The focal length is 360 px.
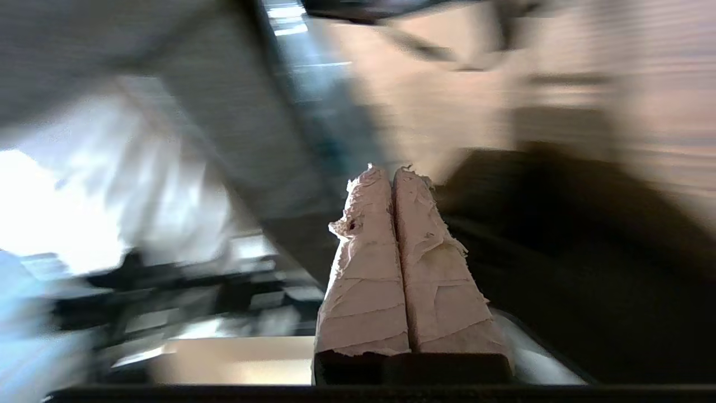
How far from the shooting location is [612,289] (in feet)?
1.274

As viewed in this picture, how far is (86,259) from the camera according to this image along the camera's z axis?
2.031ft

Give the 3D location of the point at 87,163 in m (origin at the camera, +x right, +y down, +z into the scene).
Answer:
(-0.450, -0.064, 0.588)

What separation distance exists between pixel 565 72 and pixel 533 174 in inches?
5.50

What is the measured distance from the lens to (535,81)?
1.396 ft

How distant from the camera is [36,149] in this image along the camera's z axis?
55.0 centimetres

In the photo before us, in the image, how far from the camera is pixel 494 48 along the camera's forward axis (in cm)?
43.8

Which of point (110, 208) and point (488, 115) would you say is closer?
point (488, 115)

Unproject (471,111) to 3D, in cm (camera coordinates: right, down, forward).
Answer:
(16.3, -13.5, 53.0)

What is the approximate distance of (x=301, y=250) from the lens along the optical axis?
0.865 metres

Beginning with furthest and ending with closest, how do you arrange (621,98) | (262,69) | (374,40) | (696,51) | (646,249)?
(262,69) > (374,40) > (646,249) > (621,98) > (696,51)

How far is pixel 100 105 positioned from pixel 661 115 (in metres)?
0.761

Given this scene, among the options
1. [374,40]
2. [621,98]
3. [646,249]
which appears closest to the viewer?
[621,98]

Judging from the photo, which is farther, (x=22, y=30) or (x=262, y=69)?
(x=262, y=69)

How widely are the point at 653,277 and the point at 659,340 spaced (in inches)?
3.98

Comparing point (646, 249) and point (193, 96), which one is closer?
point (646, 249)

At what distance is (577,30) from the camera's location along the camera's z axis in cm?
35.7

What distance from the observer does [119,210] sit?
630mm

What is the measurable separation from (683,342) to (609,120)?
0.241m

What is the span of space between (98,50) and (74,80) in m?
0.058

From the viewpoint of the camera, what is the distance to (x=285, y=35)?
27.87 inches

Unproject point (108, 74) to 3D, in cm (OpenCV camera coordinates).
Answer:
(-41.1, -20.9, 58.1)

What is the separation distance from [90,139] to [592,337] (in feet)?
2.432
